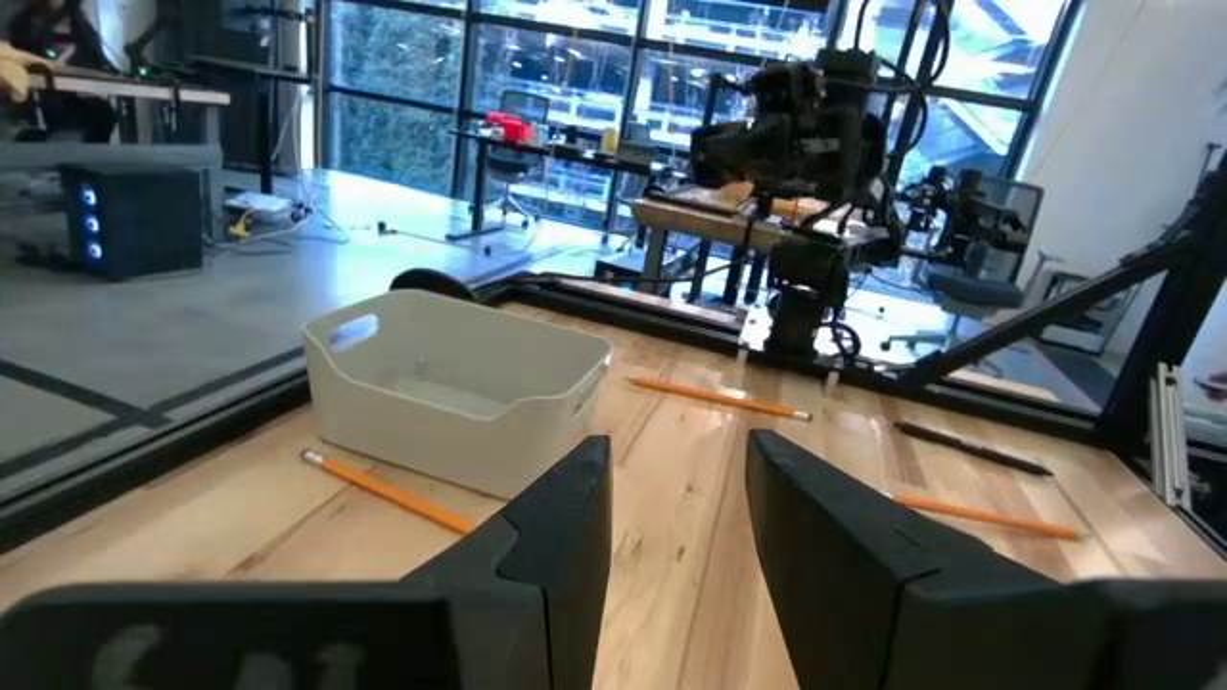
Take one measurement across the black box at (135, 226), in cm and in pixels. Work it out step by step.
Actual size: about 50.1 cm
Edges: (132, 166), (139, 275)
Size in pixels = sqrt((139 - 132)^2 + (275 - 166)^2) = 109 px
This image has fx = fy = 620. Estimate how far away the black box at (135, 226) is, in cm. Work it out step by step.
Distance = focal length * actual size / size in pixels = 620 * 50.1 / 109 = 285.0 cm
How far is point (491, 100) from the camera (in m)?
4.325
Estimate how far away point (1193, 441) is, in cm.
66.8
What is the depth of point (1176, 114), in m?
3.361
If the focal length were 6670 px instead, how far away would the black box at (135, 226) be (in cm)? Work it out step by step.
Distance = focal length * actual size / size in pixels = 6670 * 50.1 / 109 = 3065.8 cm
